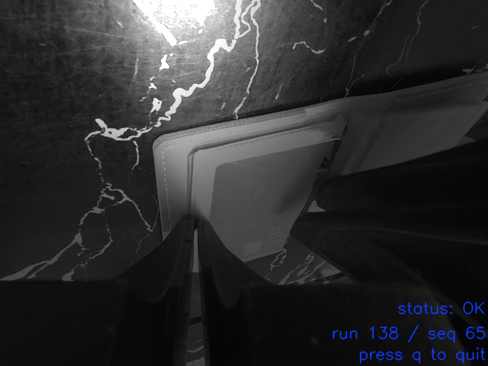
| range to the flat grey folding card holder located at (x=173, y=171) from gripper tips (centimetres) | 3.4 |
